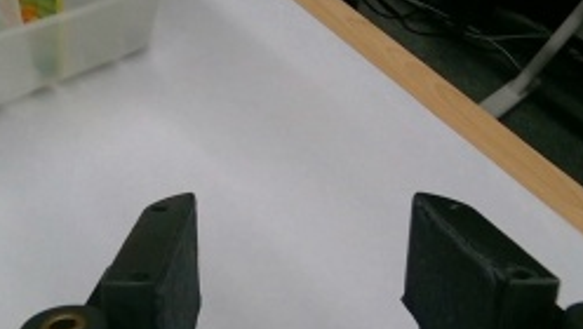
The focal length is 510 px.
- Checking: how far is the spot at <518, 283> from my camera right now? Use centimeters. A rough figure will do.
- Seen from the camera, the spot at <518, 283> lies at a depth of 7 cm.
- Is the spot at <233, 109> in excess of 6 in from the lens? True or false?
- True
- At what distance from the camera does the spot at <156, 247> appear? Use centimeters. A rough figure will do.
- The spot at <156, 247> sits 8 cm from the camera.
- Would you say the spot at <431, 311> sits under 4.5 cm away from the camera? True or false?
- False
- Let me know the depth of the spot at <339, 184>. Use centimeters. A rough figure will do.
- Along the camera's viewing axis, the spot at <339, 184> is 28 cm out.
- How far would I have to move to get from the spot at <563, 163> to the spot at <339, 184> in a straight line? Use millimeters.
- The vector from the spot at <563, 163> to the spot at <339, 184> has a length of 1423 mm.
